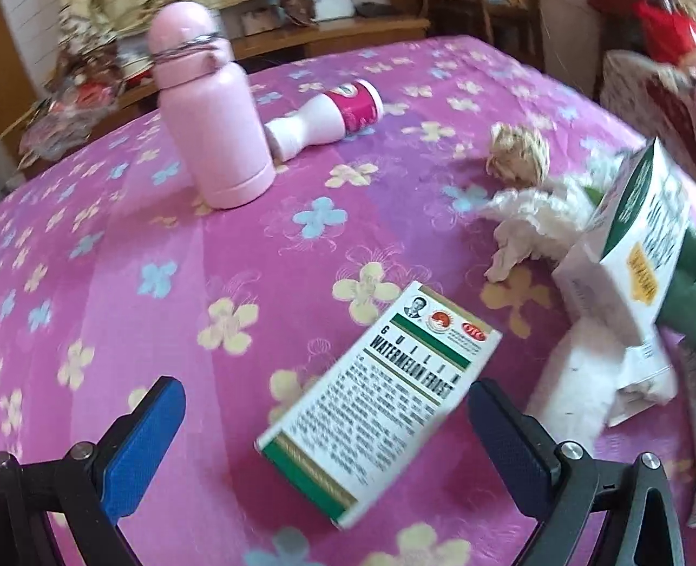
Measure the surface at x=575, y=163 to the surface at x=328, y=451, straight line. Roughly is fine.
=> Approximately 32 cm.
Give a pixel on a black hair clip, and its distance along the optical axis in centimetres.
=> I'd need a view that shows the black hair clip, and this one doesn't.
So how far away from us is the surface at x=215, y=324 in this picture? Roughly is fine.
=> Approximately 18 cm.
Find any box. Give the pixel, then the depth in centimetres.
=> x=380, y=399, 12 cm
